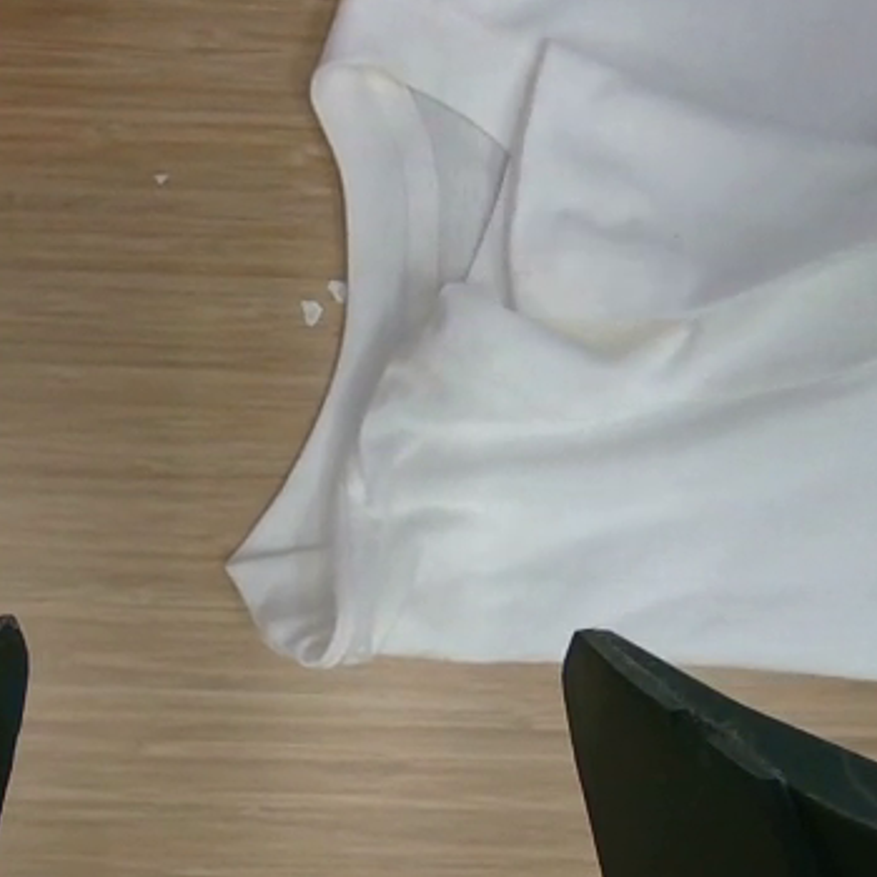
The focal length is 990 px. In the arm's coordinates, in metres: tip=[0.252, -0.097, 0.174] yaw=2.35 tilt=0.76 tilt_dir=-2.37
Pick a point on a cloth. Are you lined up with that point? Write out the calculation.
Cloth: at (732, 369)
Spot straight below the gripper: (300, 522)
Offset right in the picture ≈ 0.135 m
Offset up in the picture ≈ 0.048 m
Picture right, in the arm's axes = (cos(yaw), sin(yaw)) = (cos(2.35), sin(2.35)) = (-0.703, 0.711)
Picture up, in the arm's axes = (-sin(yaw), cos(yaw)) = (-0.711, -0.703)
Move = offset right × picture right + offset up × picture up = 0.135 × (-0.703, 0.711) + 0.048 × (-0.711, -0.703) = (-0.129, 0.062) m
Target = tip + move = (0.252, -0.097) + (-0.129, 0.062) = (0.123, -0.035) m
Length of the move = √((-0.129)² + 0.062²) = 0.143 m
Lined up (within 0.02 m)? 0.143 ≥ 0.02, so no
